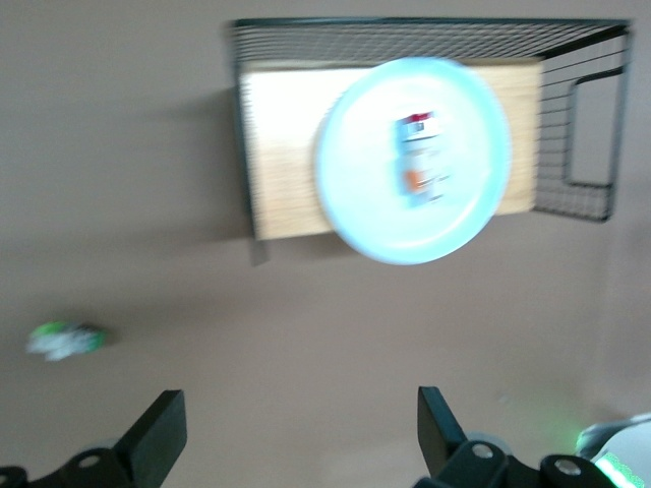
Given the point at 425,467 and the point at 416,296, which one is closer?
the point at 416,296

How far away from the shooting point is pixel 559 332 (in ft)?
2.21

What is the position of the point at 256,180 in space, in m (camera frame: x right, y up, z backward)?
(-0.063, 0.060, -0.348)

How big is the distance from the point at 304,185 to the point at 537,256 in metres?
0.45

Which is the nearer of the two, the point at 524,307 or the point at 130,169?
the point at 130,169

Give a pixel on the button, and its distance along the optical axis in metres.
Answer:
(421, 161), 0.354 metres

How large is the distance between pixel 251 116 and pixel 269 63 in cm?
4.6

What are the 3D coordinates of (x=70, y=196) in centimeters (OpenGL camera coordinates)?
(-30.6, 6.1, -46.3)

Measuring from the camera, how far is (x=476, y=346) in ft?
2.11

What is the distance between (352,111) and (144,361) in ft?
1.40

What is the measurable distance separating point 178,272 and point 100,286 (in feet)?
0.32

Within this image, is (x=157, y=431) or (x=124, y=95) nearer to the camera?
(x=157, y=431)

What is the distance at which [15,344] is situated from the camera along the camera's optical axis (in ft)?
1.61

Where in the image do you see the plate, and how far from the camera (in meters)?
[355, 194], 0.360 meters

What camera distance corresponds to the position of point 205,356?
1.797ft

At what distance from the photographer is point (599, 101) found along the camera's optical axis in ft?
1.91

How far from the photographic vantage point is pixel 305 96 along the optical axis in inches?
13.41

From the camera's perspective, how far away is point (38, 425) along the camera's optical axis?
521 mm

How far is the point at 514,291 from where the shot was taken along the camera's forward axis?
2.074 ft
